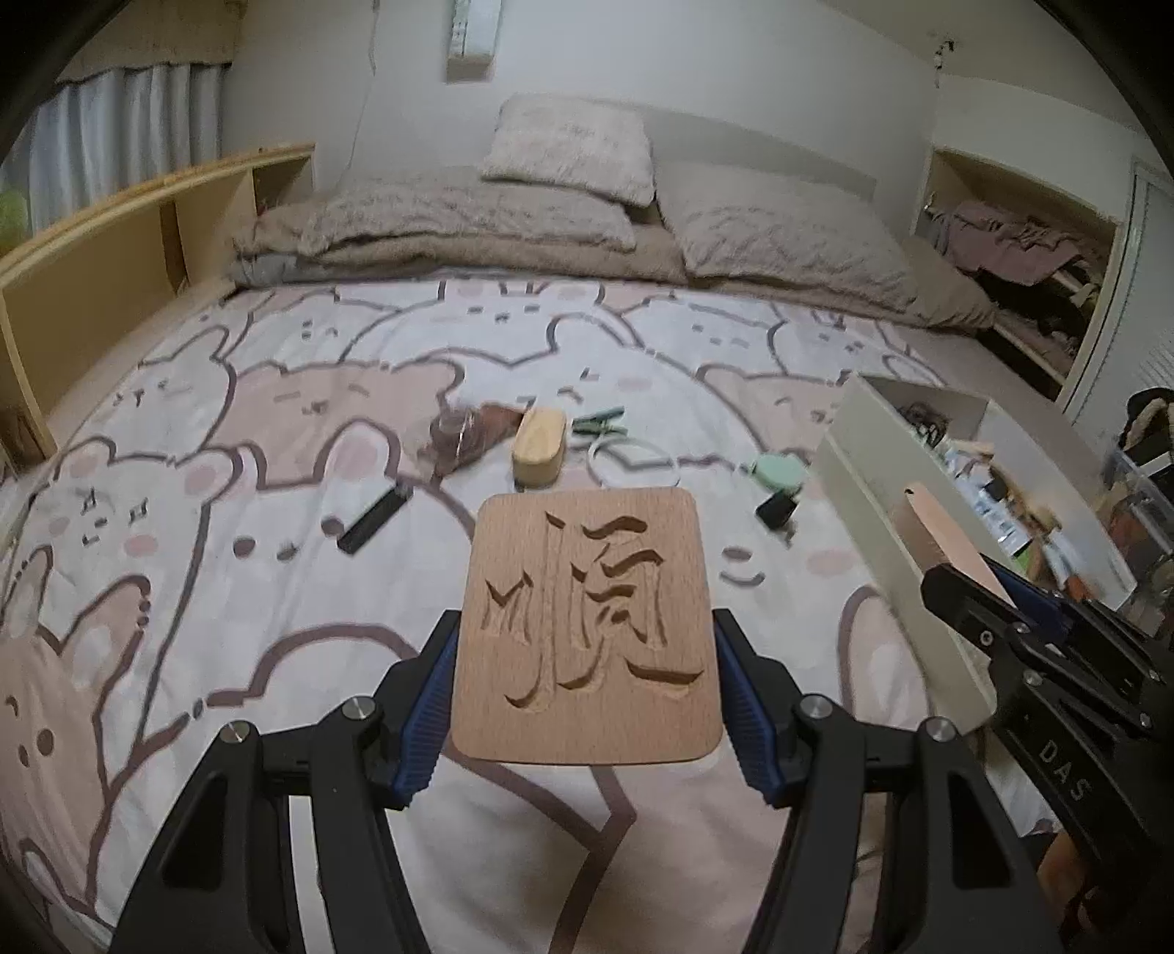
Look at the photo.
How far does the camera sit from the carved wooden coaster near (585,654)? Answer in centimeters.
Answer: It's about 9.9 cm away.
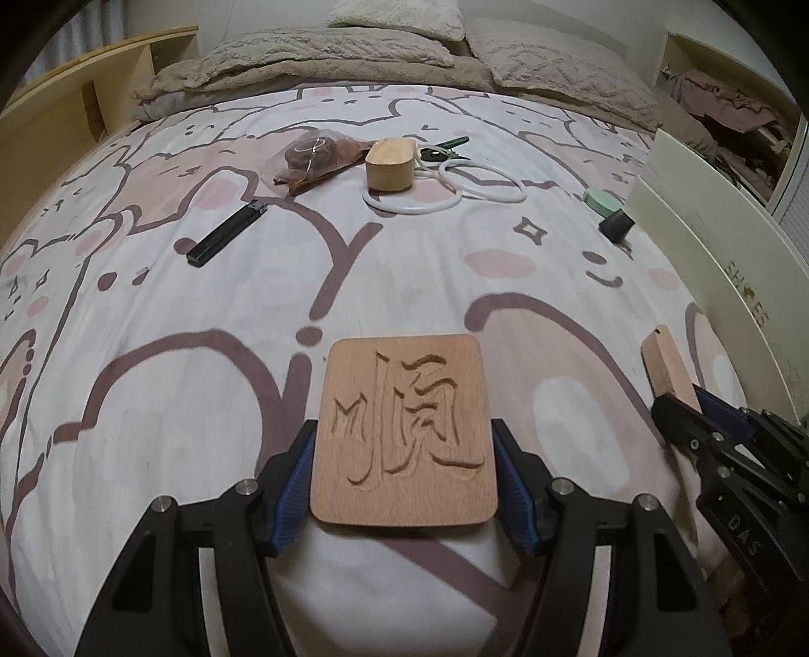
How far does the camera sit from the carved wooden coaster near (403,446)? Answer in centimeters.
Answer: It's about 10.0 cm away.
